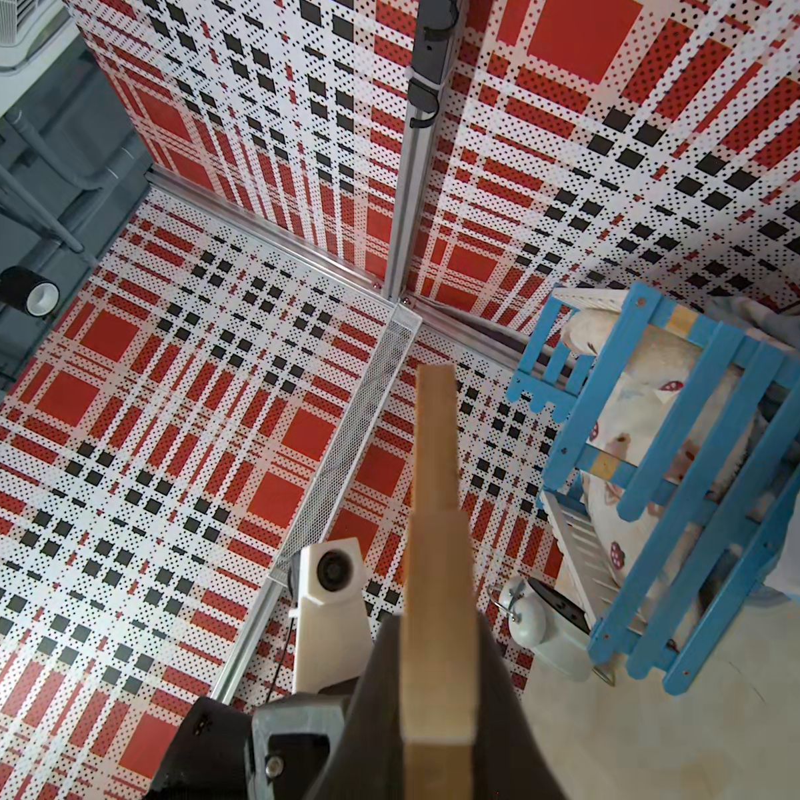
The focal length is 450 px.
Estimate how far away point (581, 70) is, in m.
0.402
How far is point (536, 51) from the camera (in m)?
0.398
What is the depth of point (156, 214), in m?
0.794
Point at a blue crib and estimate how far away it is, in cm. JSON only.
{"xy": [782, 385], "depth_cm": 36.1}
